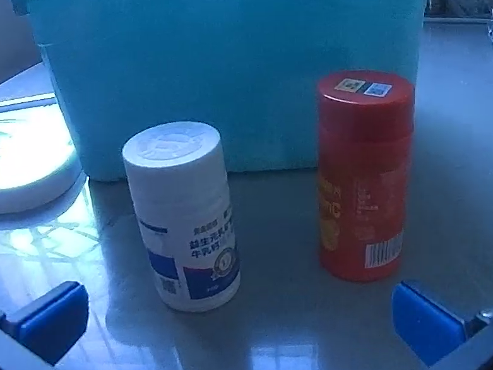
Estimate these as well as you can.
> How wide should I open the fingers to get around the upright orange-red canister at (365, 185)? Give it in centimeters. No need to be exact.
That'd be about 4 cm.
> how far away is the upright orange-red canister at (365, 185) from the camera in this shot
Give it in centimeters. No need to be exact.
The depth is 21 cm.
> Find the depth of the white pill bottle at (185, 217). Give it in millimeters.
Around 203 mm.
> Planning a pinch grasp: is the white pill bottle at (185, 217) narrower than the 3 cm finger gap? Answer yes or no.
no
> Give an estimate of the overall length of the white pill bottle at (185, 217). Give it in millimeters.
Estimated 95 mm.
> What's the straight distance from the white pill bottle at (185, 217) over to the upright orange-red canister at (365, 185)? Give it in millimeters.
Roughly 82 mm in a straight line.
